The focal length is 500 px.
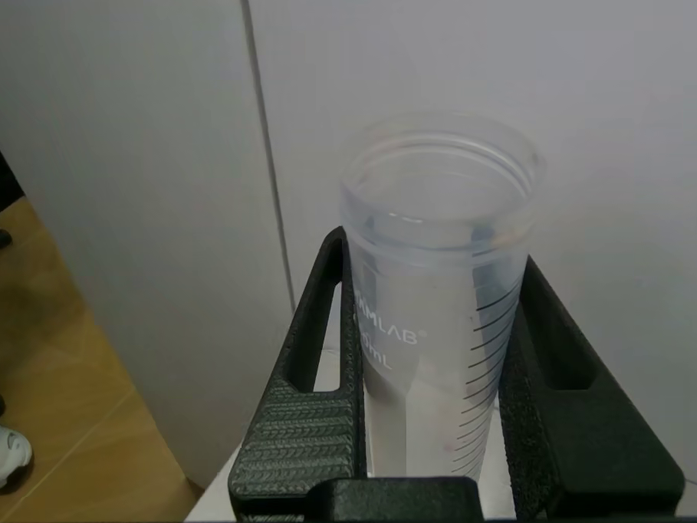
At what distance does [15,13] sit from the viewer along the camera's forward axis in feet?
1.43

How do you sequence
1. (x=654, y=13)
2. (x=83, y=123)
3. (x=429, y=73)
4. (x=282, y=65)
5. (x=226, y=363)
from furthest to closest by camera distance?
(x=226, y=363) → (x=83, y=123) → (x=282, y=65) → (x=429, y=73) → (x=654, y=13)

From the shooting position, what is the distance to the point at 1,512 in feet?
3.96

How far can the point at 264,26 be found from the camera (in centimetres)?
31.9

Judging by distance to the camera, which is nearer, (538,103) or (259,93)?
(538,103)

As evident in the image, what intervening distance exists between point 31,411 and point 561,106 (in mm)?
1583

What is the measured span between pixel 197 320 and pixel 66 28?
36.2 centimetres

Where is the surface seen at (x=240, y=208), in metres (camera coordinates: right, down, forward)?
(-0.097, -0.048, 0.456)

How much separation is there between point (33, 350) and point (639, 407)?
1.70m

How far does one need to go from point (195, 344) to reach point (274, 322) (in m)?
0.20

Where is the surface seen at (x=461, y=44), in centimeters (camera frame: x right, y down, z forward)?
(6.2, -11.9, 26.5)

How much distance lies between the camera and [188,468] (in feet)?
3.88

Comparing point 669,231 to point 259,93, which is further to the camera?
point 259,93

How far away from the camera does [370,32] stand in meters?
0.29

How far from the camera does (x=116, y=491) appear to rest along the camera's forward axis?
1217 millimetres

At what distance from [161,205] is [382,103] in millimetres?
302

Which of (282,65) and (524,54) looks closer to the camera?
(524,54)

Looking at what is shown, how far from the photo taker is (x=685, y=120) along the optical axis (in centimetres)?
23.2

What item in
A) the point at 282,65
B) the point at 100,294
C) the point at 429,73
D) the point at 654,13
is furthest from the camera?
the point at 100,294

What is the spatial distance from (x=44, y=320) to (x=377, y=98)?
67.00 inches

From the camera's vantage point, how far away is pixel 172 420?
1.00 meters

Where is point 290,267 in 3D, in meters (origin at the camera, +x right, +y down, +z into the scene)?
(-0.053, 0.005, 0.472)

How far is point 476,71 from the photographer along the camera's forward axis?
270 millimetres
